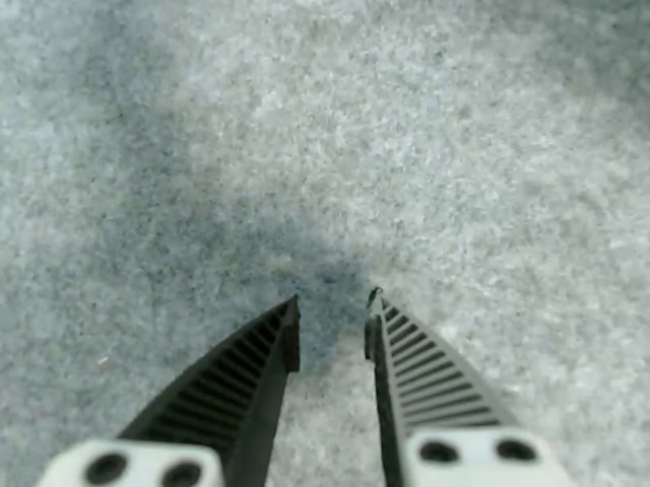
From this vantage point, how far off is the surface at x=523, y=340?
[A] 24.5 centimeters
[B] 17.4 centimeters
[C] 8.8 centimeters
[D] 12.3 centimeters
D
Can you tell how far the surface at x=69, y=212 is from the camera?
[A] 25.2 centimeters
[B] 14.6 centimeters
B
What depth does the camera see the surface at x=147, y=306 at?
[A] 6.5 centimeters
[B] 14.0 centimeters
B
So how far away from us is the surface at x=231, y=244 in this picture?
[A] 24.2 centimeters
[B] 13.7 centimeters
B
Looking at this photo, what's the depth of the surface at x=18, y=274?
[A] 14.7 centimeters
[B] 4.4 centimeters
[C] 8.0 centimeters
A
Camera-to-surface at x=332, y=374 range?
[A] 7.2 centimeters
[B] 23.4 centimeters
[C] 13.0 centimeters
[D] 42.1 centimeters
C
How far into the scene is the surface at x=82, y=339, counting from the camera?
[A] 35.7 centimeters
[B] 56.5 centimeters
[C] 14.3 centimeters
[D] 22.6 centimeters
C
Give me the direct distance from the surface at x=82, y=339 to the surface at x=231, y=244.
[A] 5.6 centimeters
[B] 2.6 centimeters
A
